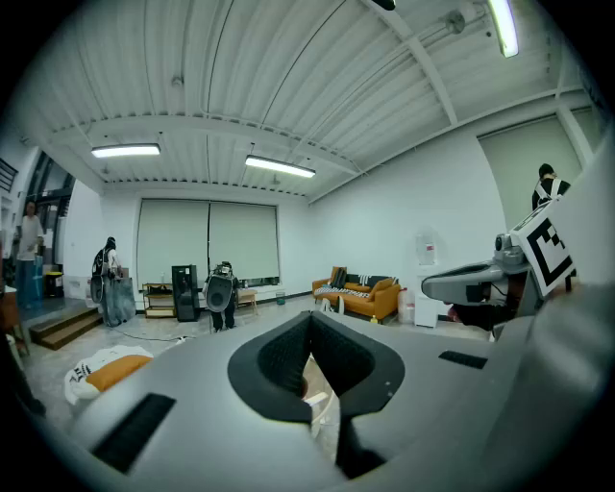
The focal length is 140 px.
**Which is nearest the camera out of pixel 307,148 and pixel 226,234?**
Comparing pixel 307,148 and pixel 226,234, the smaller distance from the camera belongs to pixel 307,148.

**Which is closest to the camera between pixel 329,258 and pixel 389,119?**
Between pixel 389,119 and pixel 329,258, the nearer to the camera turns out to be pixel 389,119.

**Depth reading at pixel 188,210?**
Pixel 188,210 is at a depth of 295 cm.

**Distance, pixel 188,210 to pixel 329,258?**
The real-world distance between pixel 188,210 and pixel 329,258 is approximately 388 cm.

